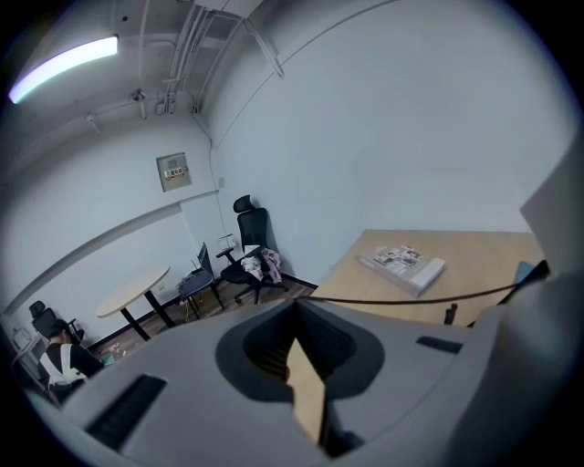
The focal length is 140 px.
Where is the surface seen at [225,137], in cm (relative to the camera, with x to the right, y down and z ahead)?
(-88.3, -124.5, 146.3)

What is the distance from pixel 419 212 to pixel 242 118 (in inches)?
68.66

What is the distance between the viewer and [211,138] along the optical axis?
1731 millimetres

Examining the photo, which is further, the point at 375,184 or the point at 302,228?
the point at 302,228

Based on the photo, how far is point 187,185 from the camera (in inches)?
64.96

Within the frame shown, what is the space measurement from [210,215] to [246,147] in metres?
1.221

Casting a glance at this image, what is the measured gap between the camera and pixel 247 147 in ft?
4.164

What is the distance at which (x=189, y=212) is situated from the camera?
1723 mm

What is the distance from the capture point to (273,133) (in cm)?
99.9

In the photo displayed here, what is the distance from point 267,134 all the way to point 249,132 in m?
0.299

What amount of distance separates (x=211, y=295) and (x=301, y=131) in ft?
7.034

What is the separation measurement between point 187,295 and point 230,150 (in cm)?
173.5

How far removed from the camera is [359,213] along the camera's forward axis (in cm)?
80.8

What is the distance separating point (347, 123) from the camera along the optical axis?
630 millimetres

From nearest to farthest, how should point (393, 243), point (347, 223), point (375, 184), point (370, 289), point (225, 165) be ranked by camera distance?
point (370, 289) → point (393, 243) → point (375, 184) → point (347, 223) → point (225, 165)

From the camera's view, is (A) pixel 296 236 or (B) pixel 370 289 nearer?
(B) pixel 370 289

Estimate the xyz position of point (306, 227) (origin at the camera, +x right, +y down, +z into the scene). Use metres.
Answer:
(0.104, -0.046, 1.162)

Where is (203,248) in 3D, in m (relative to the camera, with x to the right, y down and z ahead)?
(-1.034, 0.178, 1.394)

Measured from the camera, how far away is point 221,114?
4.415ft

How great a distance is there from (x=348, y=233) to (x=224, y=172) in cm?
184.2

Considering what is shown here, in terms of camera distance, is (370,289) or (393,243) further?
(393,243)

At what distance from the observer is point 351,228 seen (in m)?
0.878

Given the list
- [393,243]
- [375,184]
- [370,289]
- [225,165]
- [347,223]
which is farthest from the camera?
[225,165]
